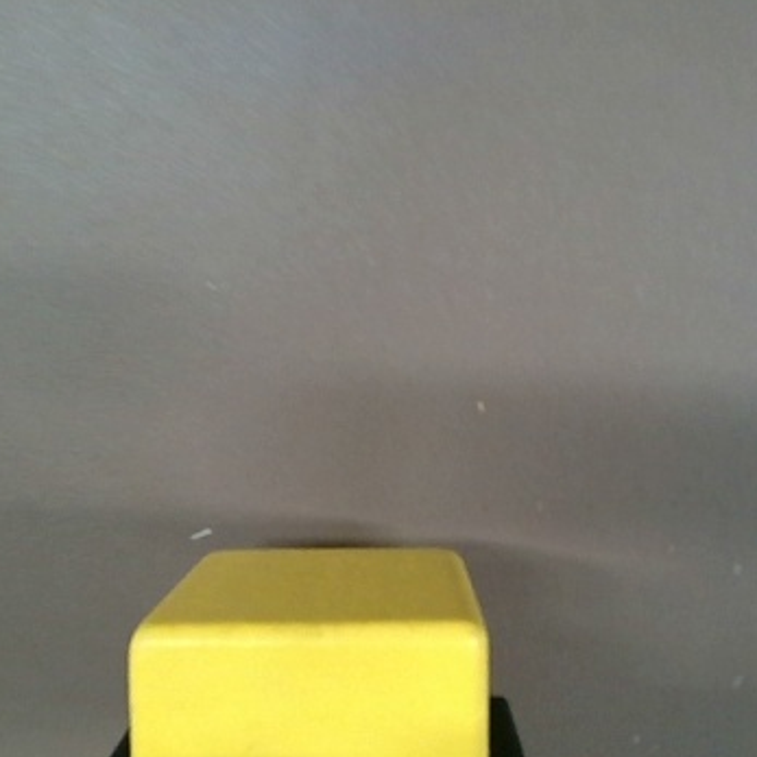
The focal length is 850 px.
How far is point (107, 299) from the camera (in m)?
0.175
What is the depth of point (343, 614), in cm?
13.0
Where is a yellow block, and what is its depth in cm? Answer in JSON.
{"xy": [313, 681], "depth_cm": 12.3}
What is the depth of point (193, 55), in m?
0.165
